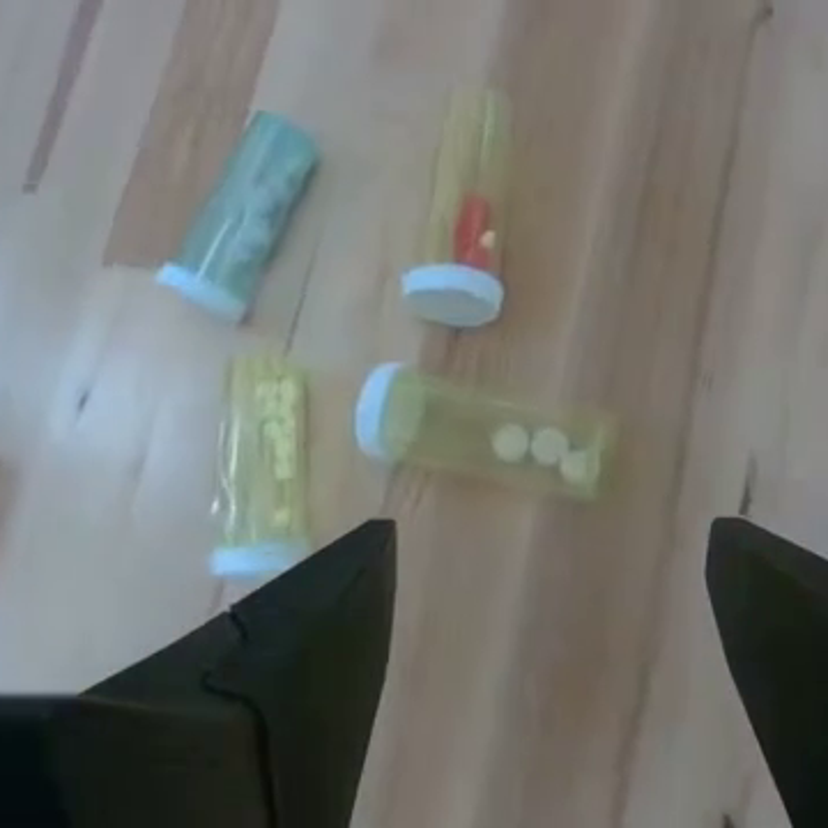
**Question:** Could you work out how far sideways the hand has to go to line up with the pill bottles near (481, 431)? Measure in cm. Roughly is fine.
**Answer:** left: 1 centimeter

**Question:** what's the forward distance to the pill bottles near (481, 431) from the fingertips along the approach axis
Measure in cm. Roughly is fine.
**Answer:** 9 centimeters

